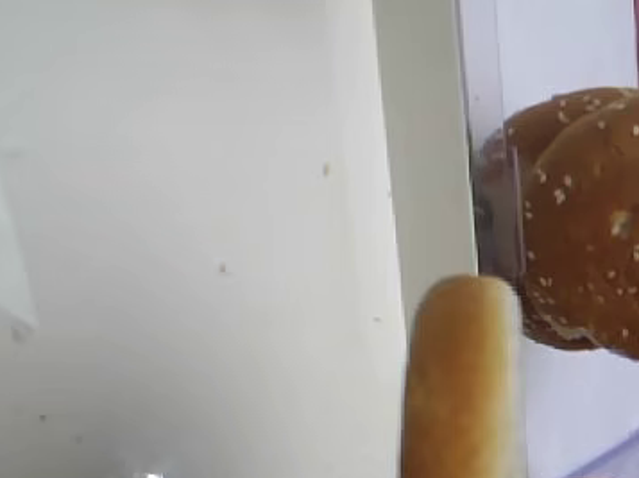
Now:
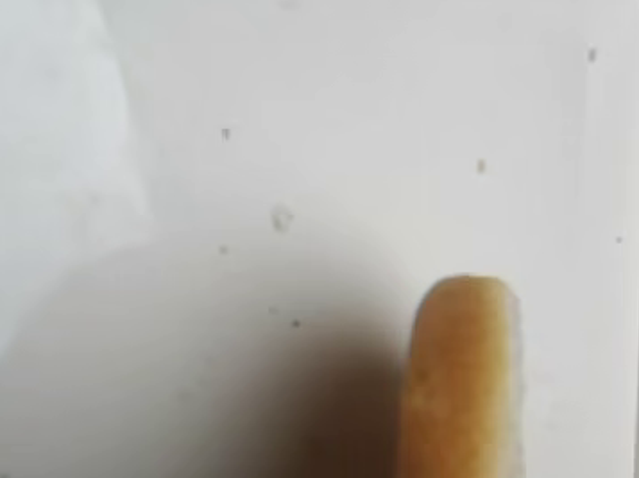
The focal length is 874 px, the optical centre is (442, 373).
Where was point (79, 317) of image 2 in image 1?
out of view
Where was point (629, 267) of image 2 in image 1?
[390, 342]
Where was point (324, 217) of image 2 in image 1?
[63, 323]
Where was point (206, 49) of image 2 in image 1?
out of view
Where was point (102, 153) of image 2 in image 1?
out of view
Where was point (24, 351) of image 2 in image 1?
out of view
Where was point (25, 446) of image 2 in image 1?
out of view
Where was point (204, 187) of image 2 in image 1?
out of view
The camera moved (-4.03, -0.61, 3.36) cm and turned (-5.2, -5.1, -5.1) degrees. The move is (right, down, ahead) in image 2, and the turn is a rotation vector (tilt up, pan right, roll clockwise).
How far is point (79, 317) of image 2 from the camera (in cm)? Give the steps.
Match in image 1: out of view, so can't triangulate
Depth by eye ≈ 12.8 cm
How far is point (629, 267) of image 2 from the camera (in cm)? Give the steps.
Match in image 1: (390, 342)
Lens distortion: small
Corrected for the turn = (390, 342) rotated by (5.2, 5.1, 5.1) degrees = (474, 261)
Disparity in x = 474 − 629 = -155 px
Pixels from centre = 474 − 442 = 32 px
Depth = (focal length × move right − pixels from centre × move ahead) / disparity = (874 × (-4.03) − 32 × 3.36) / (-155) = (-3522.22 − 107.52) / (-155) = -3629.74 / (-155) = 23.4 cm
